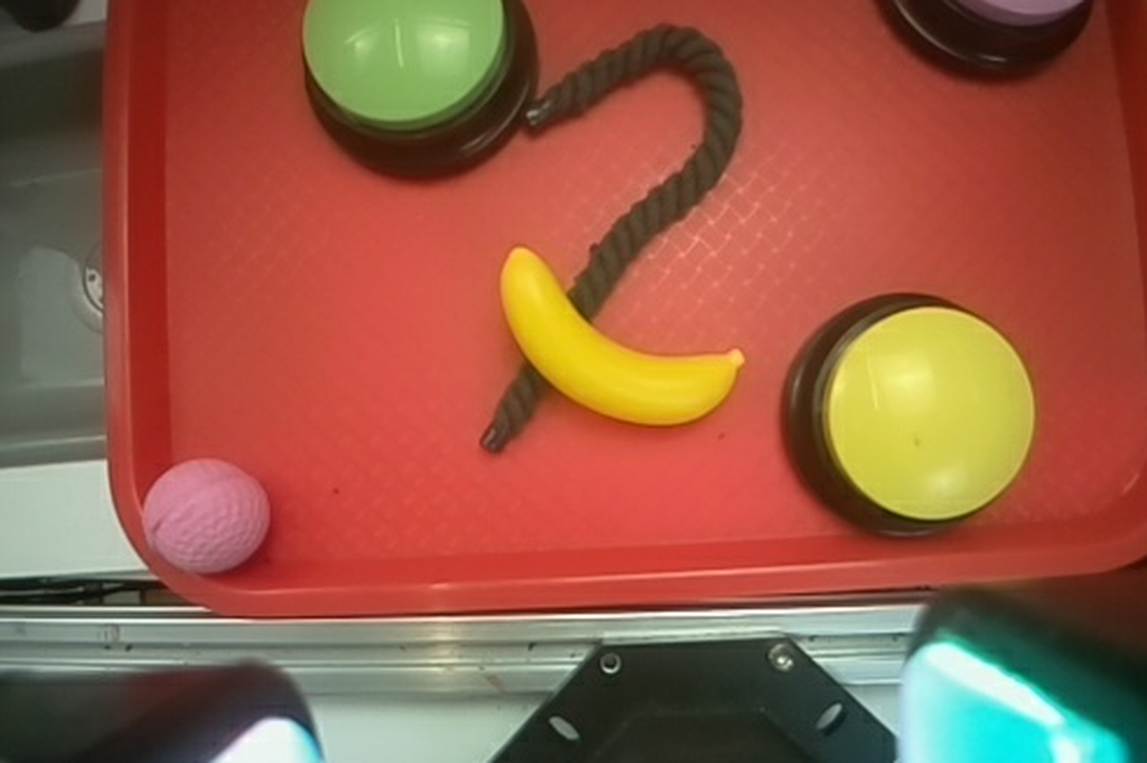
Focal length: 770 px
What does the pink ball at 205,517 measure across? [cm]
About 3.9 cm, judging by the image.
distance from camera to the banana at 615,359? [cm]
Roughly 25.9 cm.
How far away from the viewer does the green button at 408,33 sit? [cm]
About 25.2 cm from the camera.
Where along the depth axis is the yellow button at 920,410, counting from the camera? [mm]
Maybe 249 mm.
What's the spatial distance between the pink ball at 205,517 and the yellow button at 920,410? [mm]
Somewhere around 237 mm.
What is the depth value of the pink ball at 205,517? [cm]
Close to 24.8 cm.
